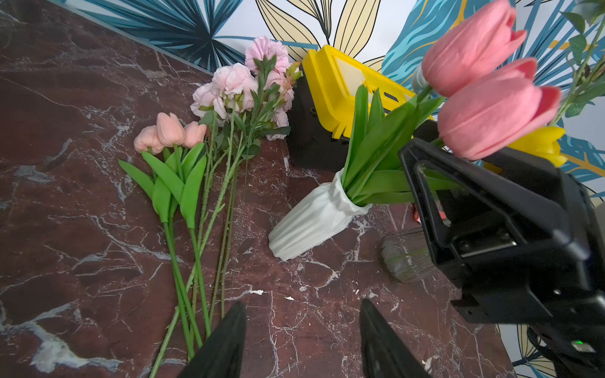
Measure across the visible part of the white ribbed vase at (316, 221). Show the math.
Real span ≈ 5.7 cm
Opposite edges: (301, 200), (329, 238)
Apparent span = sqrt((329 - 301)^2 + (238 - 200)^2) = 47 px
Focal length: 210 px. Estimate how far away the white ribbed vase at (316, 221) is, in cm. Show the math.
Depth = focal length * real span / apparent span = 210 * 5.7 / 47 = 25.5 cm
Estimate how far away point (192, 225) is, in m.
0.276
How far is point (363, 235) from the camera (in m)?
0.480
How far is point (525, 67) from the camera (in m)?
0.102
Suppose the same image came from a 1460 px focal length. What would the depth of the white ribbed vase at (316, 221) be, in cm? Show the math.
Depth = focal length * real span / apparent span = 1460 * 5.7 / 47 = 177.1 cm
